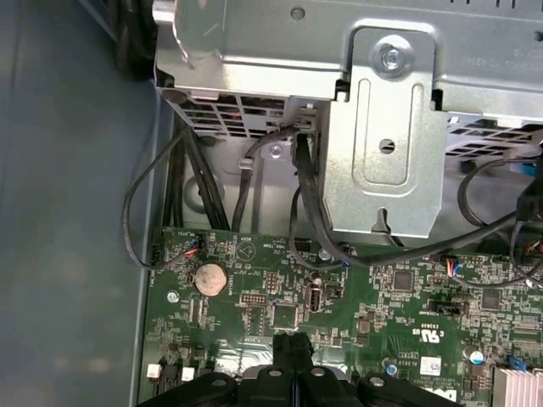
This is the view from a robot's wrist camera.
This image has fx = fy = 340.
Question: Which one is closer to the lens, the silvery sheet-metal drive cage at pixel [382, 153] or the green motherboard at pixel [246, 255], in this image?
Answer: silvery sheet-metal drive cage

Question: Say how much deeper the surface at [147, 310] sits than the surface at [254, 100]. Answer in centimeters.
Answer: 7

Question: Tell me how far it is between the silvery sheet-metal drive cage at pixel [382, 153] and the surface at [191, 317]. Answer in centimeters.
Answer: 15

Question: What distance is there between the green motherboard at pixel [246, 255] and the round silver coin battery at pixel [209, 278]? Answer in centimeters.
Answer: 3

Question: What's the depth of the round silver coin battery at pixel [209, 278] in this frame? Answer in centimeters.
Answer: 21

